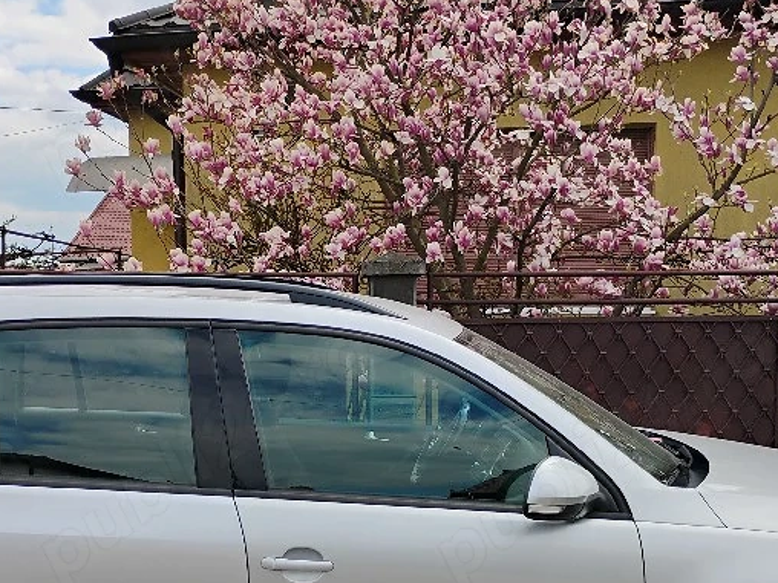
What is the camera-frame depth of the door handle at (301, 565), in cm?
328.6
